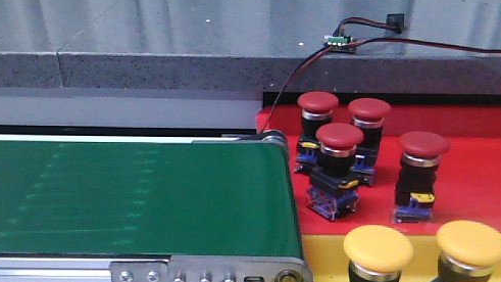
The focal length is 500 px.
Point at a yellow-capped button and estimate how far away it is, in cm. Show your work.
Position in the image: (379, 248)
Edges: (344, 248), (411, 248)
Span in pixels = 411 - 344 = 67 px
Actual span ≈ 3.7 cm
Depth = focal length × actual span / span in pixels = 500 × 3.7 / 67 = 27.6 cm
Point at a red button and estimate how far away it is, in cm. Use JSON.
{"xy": [421, 144], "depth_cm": 39.4}
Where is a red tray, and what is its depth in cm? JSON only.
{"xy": [497, 175], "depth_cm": 50.5}
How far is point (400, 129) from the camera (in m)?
0.581
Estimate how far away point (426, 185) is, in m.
0.403
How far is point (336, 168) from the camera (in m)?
0.420
